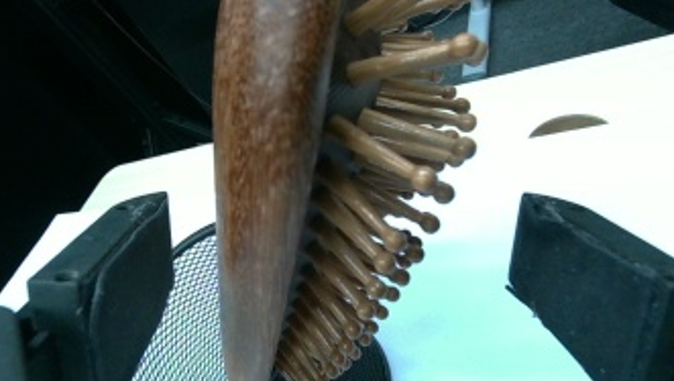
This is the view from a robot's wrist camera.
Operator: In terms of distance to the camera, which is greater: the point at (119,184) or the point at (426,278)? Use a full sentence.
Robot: Between the point at (119,184) and the point at (426,278), the one lying at greater depth is the point at (119,184).
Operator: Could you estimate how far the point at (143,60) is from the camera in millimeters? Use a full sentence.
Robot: From the viewpoint of this photo, the point at (143,60) is 1394 millimeters away.
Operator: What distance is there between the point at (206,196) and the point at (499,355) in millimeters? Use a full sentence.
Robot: The point at (206,196) and the point at (499,355) are 284 millimeters apart.
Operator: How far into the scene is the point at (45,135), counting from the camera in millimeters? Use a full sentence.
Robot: The camera's distance to the point at (45,135) comes out to 1266 millimeters.
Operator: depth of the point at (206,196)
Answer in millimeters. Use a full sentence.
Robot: The camera sees the point at (206,196) at a depth of 402 millimeters.
